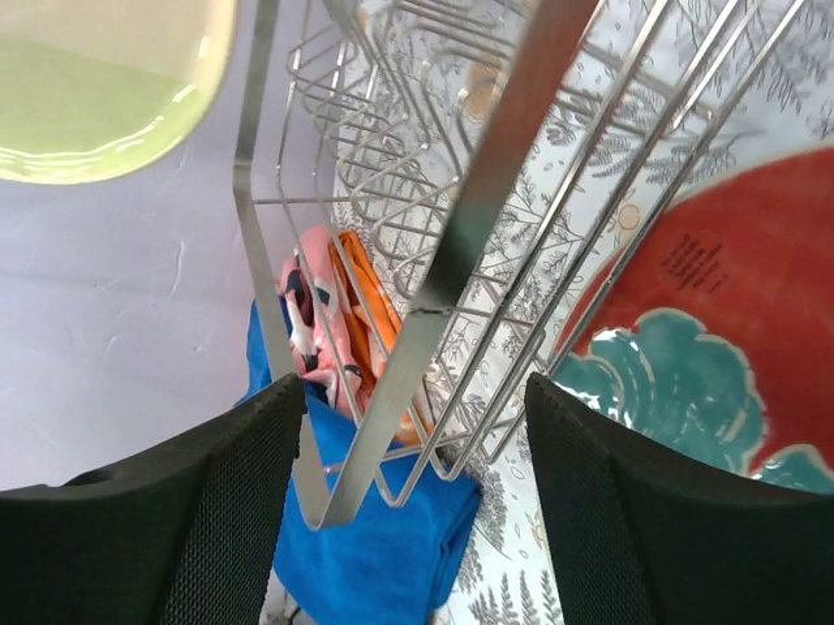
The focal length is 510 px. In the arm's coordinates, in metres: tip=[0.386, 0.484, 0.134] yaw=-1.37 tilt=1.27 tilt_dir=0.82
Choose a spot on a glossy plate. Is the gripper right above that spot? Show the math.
Glossy plate: pixel (705, 350)
Spot straight below the gripper: (412, 384)
Offset right in the picture ≈ 0.026 m
Offset up in the picture ≈ 0.009 m
Picture right, in the arm's axes = (cos(yaw), sin(yaw)) = (cos(-1.37), sin(-1.37)) = (0.199, -0.980)
Picture up, in the arm's axes = (-sin(yaw), cos(yaw)) = (0.980, 0.199)
Move = offset right × picture right + offset up × picture up = 0.026 × (0.199, -0.980) + 0.009 × (0.980, 0.199) = (0.014, -0.024) m
Target = tip + move = (0.386, 0.484) + (0.014, -0.024) = (0.400, 0.460) m
Distance to move = √(0.014² + (-0.024)²) = 0.028 m
Lined up (within 0.02 m)? 0.028 ≥ 0.02, so no
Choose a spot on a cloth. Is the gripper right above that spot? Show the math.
Cloth: pixel (383, 569)
Spot straight below the gripper: (412, 384)
Offset right in the picture ≈ -0.185 m
Offset up in the picture ≈ -0.145 m
Picture right, in the arm's axes = (cos(yaw), sin(yaw)) = (cos(-1.37), sin(-1.37)) = (0.199, -0.980)
Picture up, in the arm's axes = (-sin(yaw), cos(yaw)) = (0.980, 0.199)
Move = offset right × picture right + offset up × picture up = -0.185 × (0.199, -0.980) + (-0.145) × (0.980, 0.199) = (-0.179, 0.152) m
Target = tip + move = (0.386, 0.484) + (-0.179, 0.152) = (0.207, 0.636) m
Distance to move = √((-0.179)² + 0.152²) = 0.235 m
Lined up (within 0.02 m)? 0.235 ≥ 0.02, so no
